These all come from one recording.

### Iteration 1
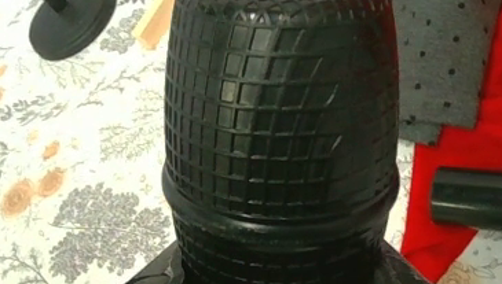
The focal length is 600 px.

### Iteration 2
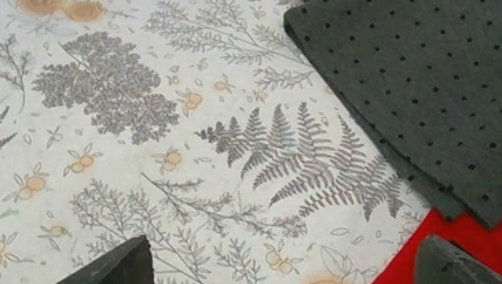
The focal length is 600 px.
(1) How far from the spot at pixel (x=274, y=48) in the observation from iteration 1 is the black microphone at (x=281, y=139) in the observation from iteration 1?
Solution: 1.4 centimeters
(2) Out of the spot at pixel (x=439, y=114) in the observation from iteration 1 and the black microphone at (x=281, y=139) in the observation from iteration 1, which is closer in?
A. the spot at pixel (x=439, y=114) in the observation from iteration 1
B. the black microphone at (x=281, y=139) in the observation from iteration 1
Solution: B. the black microphone at (x=281, y=139) in the observation from iteration 1
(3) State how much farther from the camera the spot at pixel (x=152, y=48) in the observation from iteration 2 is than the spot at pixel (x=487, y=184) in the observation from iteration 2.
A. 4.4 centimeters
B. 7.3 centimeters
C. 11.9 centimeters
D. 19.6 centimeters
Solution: C. 11.9 centimeters
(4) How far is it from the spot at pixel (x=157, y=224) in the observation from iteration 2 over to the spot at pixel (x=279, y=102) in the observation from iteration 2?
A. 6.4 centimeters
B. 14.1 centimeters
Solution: B. 14.1 centimeters
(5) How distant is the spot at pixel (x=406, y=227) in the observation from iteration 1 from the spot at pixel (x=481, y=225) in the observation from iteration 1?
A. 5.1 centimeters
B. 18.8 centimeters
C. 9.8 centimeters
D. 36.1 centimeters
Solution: A. 5.1 centimeters
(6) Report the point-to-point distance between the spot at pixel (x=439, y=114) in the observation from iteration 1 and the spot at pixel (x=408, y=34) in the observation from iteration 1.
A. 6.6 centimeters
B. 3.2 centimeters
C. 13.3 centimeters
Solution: A. 6.6 centimeters
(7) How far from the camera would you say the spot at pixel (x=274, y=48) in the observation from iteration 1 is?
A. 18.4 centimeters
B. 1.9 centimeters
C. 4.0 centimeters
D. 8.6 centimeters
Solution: D. 8.6 centimeters
